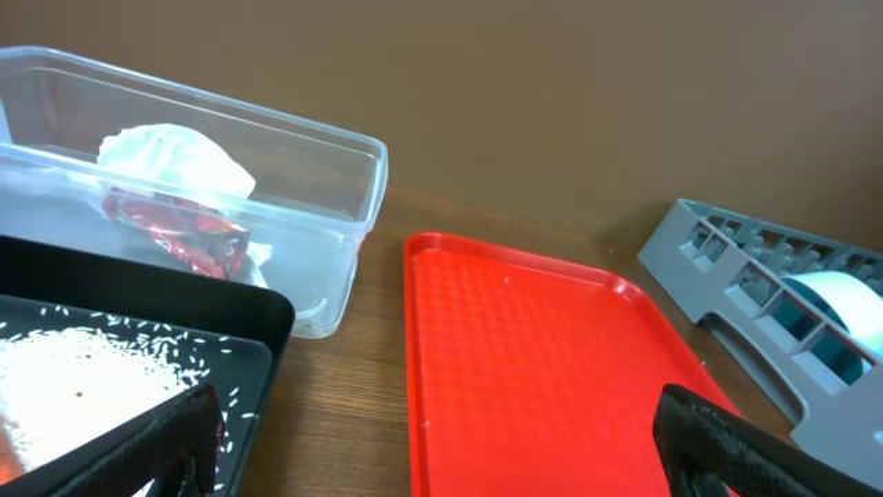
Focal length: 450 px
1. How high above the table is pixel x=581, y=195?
2.3 inches.
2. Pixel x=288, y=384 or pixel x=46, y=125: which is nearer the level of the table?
Pixel x=288, y=384.
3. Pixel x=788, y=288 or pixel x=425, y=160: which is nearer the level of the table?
Pixel x=425, y=160.
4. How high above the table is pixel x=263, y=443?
0.0 inches.
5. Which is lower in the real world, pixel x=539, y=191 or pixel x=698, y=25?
Pixel x=539, y=191.
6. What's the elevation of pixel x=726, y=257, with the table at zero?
3.3 inches.
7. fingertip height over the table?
6.9 inches.
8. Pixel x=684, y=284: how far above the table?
1.0 inches.
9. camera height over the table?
9.8 inches.
